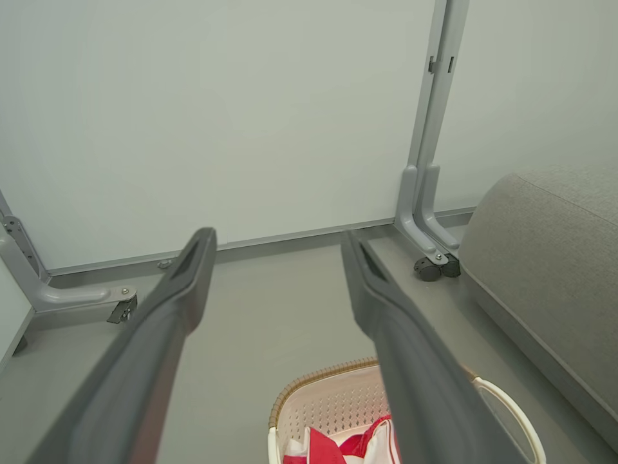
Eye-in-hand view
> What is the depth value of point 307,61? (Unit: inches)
25.2
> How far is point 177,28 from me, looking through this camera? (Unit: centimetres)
53.2
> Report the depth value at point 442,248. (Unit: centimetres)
85.3
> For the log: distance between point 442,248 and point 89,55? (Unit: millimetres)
885
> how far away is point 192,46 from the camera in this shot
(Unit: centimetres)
55.6
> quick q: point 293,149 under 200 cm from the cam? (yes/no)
Yes
